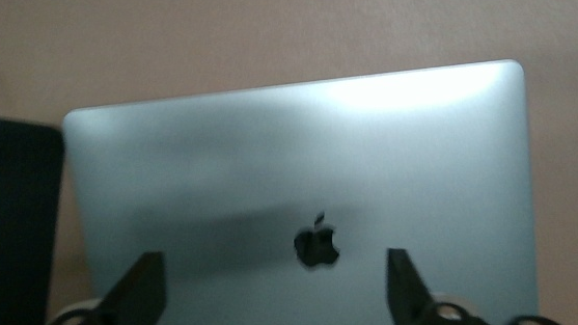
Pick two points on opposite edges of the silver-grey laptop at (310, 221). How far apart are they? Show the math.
Physical size ≈ 30.3 cm
Opposite edges: (88, 247), (530, 196)
Apparent size = √((530 - 88)² + (247 - 196)²) = 445 px
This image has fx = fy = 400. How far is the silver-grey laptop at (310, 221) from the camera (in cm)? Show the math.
Distance = focal length · physical size / apparent size = 400 · 30.3 / 445 = 27.2 cm
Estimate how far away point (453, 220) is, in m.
0.276
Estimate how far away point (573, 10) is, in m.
0.271
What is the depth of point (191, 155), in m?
0.264
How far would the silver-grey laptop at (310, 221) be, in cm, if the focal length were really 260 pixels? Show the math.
Distance = focal length · physical size / apparent size = 260 · 30.3 / 445 = 17.7 cm
